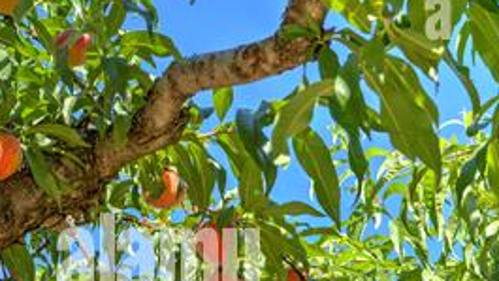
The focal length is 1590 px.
The camera is separated from the green leaf at <405, 108> by 1.40 metres.
Judging by eye, the spot at <14, 198> is 1.82 metres from the camera.
The front-to-back separation from the spot at <411, 131> back to the spot at <74, 166> is 0.44 metres.
The spot at <435, 17> sits 1.41 metres from the camera.
